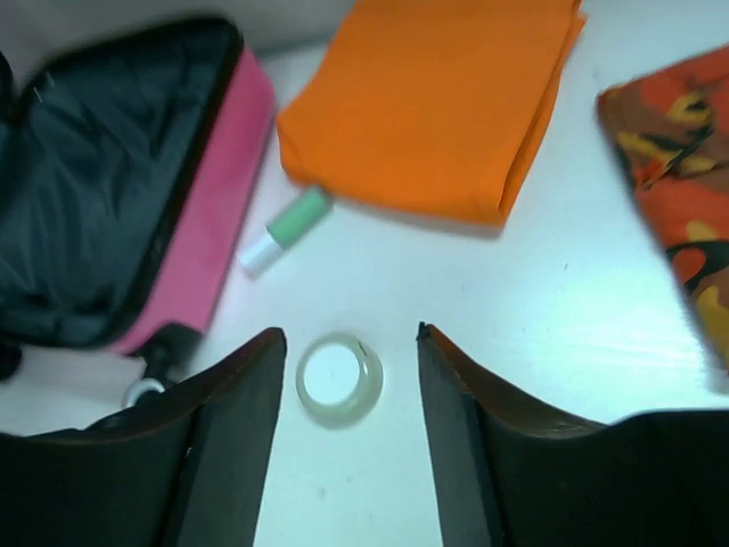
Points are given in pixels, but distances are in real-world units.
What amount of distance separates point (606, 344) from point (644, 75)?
0.258m

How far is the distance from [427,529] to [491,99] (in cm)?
37.7

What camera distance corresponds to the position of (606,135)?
0.401 metres

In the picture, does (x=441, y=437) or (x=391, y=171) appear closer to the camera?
(x=441, y=437)

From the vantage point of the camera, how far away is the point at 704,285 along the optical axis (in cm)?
30.3

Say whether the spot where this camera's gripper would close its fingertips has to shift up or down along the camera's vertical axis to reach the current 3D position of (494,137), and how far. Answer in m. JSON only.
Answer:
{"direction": "up", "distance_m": 0.144}

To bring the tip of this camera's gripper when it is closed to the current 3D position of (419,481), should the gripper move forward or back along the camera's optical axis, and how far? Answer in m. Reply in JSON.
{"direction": "forward", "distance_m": 0.201}

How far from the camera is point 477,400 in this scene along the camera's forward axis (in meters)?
0.084

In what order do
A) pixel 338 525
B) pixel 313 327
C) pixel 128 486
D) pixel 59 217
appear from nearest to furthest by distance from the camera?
pixel 128 486 < pixel 338 525 < pixel 313 327 < pixel 59 217

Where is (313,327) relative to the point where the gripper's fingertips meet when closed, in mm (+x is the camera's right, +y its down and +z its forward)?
(-46, 30, 293)

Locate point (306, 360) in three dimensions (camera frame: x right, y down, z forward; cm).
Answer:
(-5.3, 7.4, 40.0)

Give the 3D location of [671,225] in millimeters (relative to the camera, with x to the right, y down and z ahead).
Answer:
(227, -39, 331)

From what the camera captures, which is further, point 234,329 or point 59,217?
point 59,217

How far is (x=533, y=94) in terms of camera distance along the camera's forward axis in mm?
410

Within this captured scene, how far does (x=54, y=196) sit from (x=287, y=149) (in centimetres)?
39.3

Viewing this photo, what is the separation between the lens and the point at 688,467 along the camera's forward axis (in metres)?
0.031

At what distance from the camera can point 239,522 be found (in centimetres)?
9.8

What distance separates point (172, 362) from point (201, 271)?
98mm

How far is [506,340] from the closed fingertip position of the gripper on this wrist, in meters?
0.250

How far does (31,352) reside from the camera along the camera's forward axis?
1.965 ft

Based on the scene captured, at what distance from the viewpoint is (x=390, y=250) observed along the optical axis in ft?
1.454

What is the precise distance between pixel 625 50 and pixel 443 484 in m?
0.476

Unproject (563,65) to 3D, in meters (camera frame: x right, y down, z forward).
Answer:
(0.197, -0.212, 0.447)

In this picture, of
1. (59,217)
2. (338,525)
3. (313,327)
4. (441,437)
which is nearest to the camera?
(441,437)

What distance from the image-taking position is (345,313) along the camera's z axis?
1.425 ft

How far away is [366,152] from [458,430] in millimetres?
410
